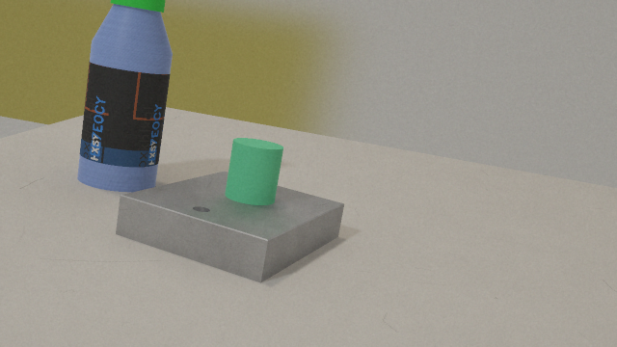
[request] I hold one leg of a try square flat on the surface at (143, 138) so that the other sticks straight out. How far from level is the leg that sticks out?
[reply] ~0°.
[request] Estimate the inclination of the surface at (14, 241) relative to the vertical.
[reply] ~90°.
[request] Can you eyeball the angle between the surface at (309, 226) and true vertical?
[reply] ~1°.
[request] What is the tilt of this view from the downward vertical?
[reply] ~78°.
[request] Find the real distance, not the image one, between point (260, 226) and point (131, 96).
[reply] ~5 inches.
